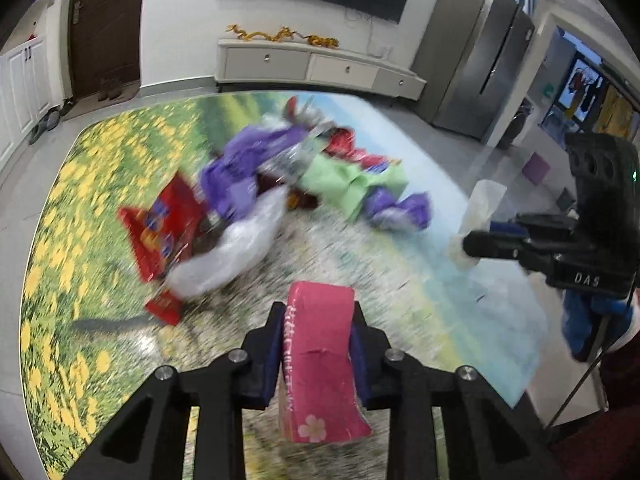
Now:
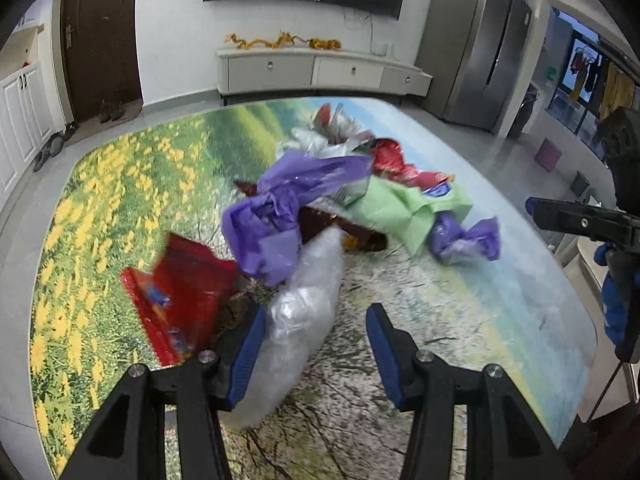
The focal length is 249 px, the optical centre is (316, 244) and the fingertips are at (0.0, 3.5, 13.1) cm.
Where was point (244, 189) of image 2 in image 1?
[218, 155]
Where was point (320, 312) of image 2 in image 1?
[256, 237]
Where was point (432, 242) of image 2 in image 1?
[366, 208]
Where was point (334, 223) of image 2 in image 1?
[280, 183]
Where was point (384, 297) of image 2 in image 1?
[318, 245]
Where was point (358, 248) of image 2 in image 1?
[300, 206]
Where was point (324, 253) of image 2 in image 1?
[271, 202]
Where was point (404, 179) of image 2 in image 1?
[352, 159]
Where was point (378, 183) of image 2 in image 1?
[323, 157]
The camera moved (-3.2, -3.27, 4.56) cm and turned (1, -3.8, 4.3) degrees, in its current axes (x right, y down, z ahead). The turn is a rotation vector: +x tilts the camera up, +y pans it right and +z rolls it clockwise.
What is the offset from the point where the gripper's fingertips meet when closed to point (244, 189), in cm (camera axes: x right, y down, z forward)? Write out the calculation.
Same point in image 1: (218, 155)
Lens distortion: too large to triangulate
Depth by eye ≈ 16.8 cm
Right of the camera ≈ -5.1 cm
Down from the camera ≈ -3.8 cm
From the fingertips = (right, down, depth) − fingertips = (-5.1, -3.8, 16.8) − (0.0, 3.5, 13.1) = (-5.1, -7.3, 3.7) cm
Between the fingers? no
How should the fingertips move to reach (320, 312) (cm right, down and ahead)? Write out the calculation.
Same point in image 1: (256, 237)
Lens distortion: small
Corrected for the turn = (256, 237) rotated by (-1, 3.8, -4.3) degrees = (273, 245)
Parallax in y = 245 − 312 = -67 px
Pixels from centre = 245 − 244 = 1 px
Depth = (focal length × move down − pixels from centre × move ahead) ÷ parallax = (249 × (-3.27) − 1 × 4.56) ÷ (-67) = (-814.23 − 4.56) ÷ (-67) = -818.79 ÷ (-67) = 12.2 cm
Right of the camera = (x − centre x) × depth ÷ focal length = (320 − 316) × 12.2 ÷ 249 = 0.2 cm
Down from the camera = (y − centre y) × depth ÷ focal length = (312 − 244) × 12.2 ÷ 249 = 3.3 cm
From the fingertips = (right, down, depth) − fingertips = (0.2, 3.3, 12.2) − (0.0, 3.5, 13.1) = (0.2, -0.2, -0.9) cm
Between the fingers? yes
